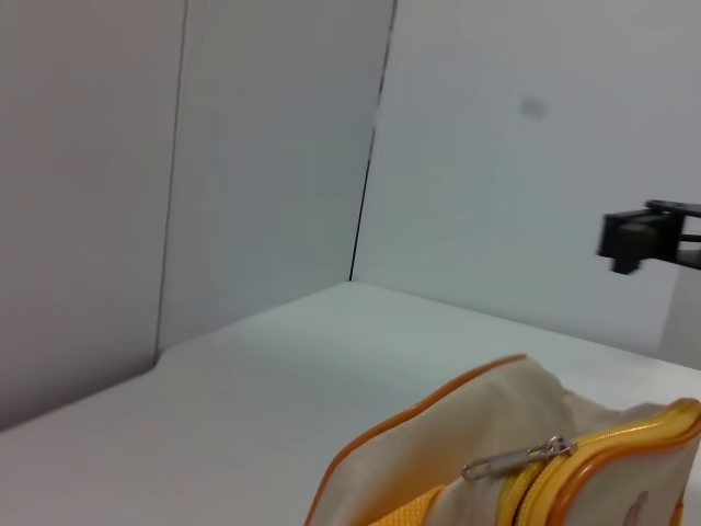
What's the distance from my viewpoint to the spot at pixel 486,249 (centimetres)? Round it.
About 88 centimetres
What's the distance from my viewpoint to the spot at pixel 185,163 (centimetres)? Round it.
About 57 centimetres
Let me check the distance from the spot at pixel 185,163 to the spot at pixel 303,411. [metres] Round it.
About 0.23 metres
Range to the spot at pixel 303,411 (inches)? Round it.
About 21 inches
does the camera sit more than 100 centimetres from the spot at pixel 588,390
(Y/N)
N
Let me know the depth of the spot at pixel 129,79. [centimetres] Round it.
About 49 centimetres
